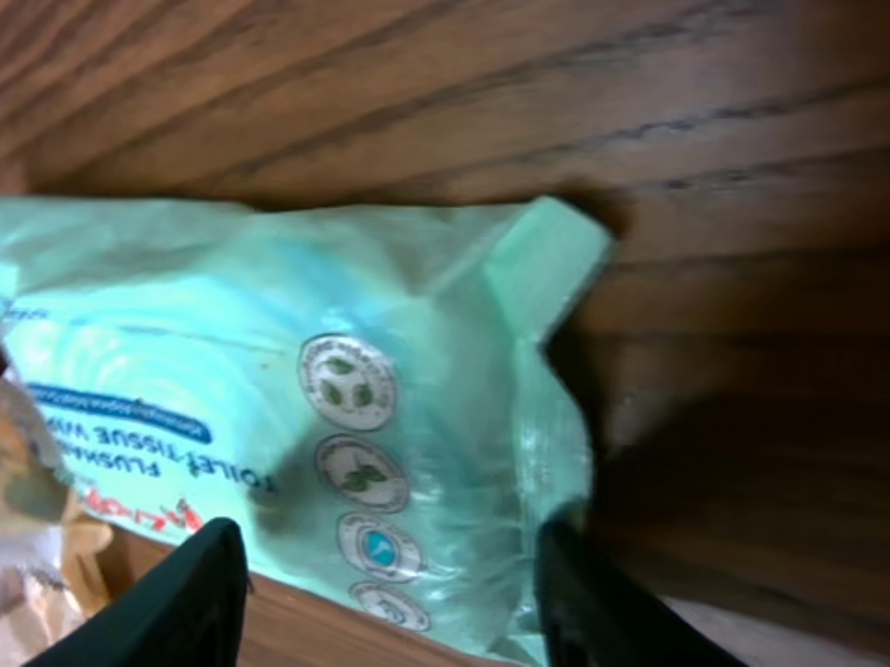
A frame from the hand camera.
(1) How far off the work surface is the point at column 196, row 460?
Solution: 22 millimetres
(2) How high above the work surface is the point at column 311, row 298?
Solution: 19 millimetres
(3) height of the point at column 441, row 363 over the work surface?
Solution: 17 millimetres
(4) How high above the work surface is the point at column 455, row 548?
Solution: 17 millimetres
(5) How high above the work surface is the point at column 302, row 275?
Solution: 18 millimetres
